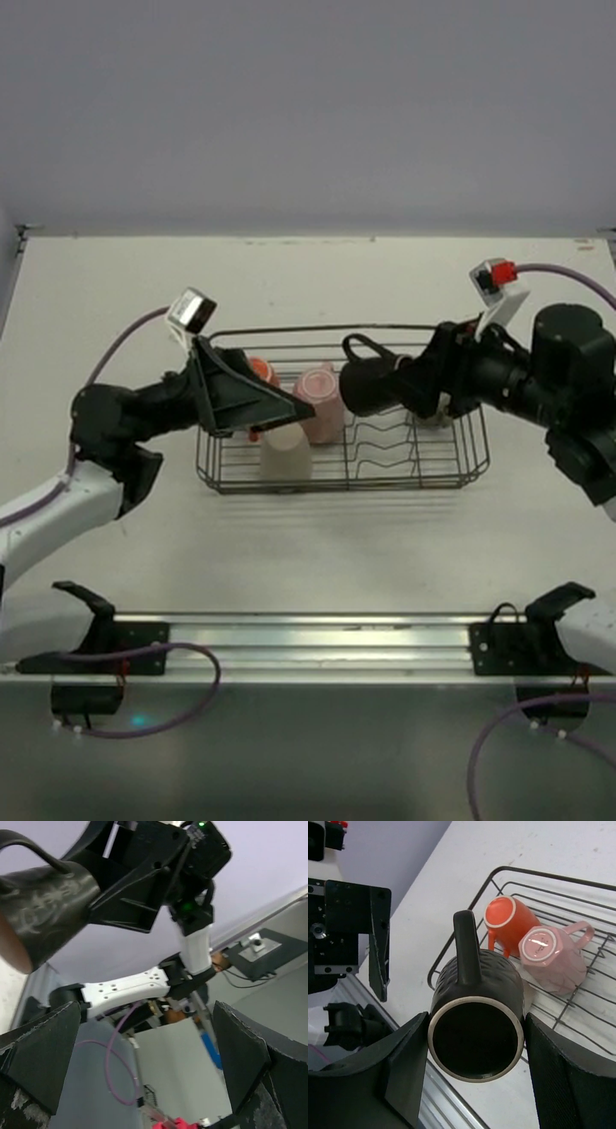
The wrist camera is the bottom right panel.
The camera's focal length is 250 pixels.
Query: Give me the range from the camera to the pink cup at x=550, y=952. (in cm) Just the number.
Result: 31.5
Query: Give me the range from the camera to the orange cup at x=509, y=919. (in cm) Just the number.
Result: 38.0
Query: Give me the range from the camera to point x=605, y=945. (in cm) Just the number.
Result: 40.9
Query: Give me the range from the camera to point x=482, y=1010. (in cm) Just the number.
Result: 12.4
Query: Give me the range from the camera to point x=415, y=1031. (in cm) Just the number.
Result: 11.0
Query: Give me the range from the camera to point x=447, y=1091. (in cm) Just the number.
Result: 48.6
